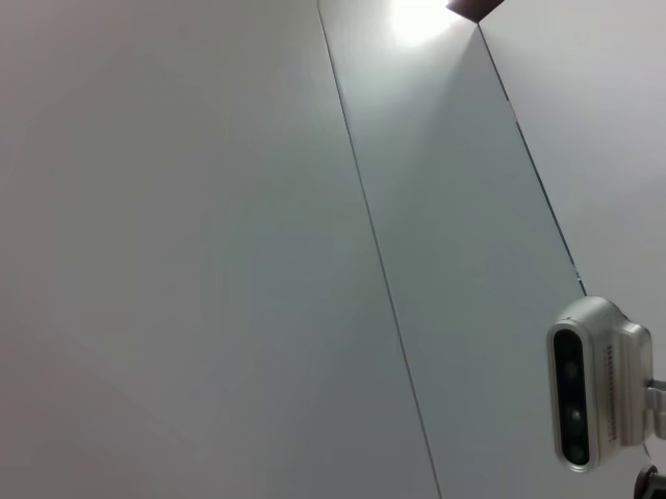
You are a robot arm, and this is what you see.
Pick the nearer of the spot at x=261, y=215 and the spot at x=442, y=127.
Closer: the spot at x=261, y=215
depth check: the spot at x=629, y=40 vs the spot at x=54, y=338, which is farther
The spot at x=629, y=40 is the more distant one.
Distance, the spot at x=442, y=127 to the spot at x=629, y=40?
~10.7 inches
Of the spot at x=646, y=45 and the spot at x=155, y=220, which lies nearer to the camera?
The spot at x=155, y=220 is the nearer one.
